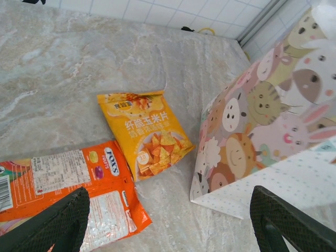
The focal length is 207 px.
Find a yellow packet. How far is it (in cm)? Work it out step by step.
Position in the image: (144, 134)
Endpoints: (132, 93), (166, 168)
Span in pixels = √((166 − 132)² + (168 − 93)²) = 82 px
Real span ≈ 14.1 cm
Depth = focal length × real span / span in pixels = 207 × 14.1 / 82 = 35.6 cm
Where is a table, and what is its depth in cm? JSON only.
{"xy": [79, 63], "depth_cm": 36.6}
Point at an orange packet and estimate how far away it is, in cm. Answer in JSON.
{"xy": [84, 179], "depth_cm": 25.5}
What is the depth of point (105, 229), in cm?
24.7
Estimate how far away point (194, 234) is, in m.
0.32
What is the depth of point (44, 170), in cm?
24.1
